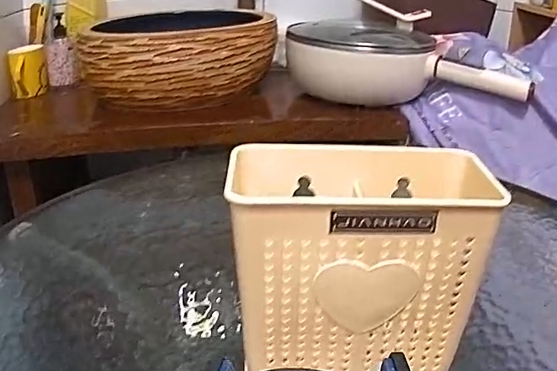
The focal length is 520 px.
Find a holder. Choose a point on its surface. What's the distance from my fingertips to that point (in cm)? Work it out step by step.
Where the fingertips would meet: pixel (308, 369), depth ≈ 13.1 cm
Holder: pixel (366, 292), depth ≈ 26.9 cm
Ahead = object depth − fingertip depth = 26.9 − 13.1 = 13.8 cm
Right of the fingertips ≈ 3.0 cm
Down from the fingertips ≈ -0.5 cm
Total distance = √(ahead² + right² + down²) = √(13.8² + 3.0² + (-0.5)²) = 14.1 cm
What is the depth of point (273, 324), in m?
0.280
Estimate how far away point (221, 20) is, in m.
1.045
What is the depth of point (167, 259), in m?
0.471
